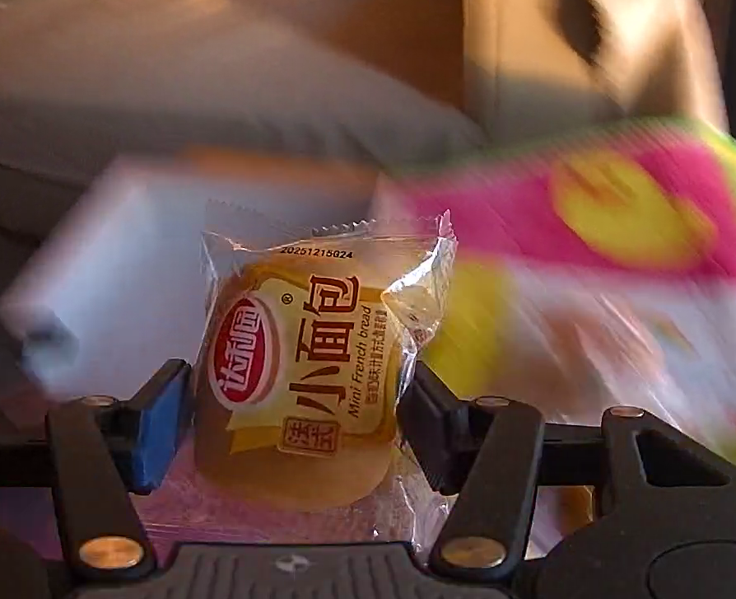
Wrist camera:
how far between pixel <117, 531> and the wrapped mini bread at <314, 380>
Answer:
approx. 66 millimeters
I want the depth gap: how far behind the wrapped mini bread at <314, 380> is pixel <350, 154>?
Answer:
approx. 682 millimeters
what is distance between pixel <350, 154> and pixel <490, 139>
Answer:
approx. 189 millimeters
